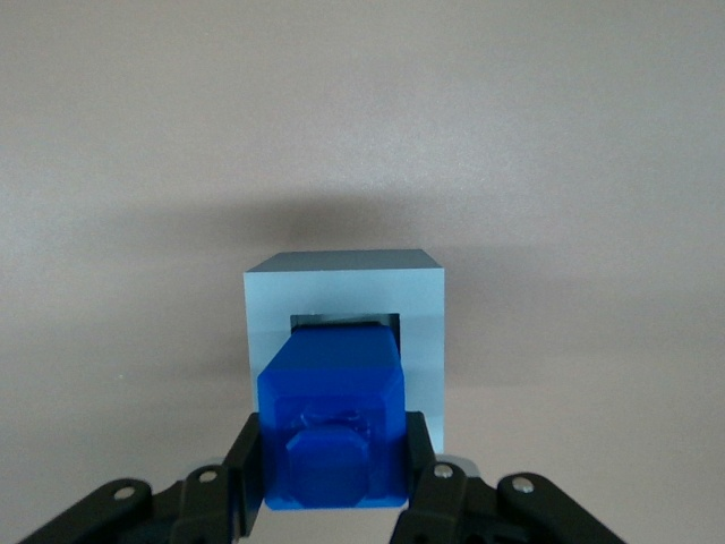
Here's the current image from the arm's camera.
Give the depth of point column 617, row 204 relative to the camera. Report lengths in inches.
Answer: 10.6 inches
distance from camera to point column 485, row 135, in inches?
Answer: 10.4 inches
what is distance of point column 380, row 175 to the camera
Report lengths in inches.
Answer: 10.5 inches
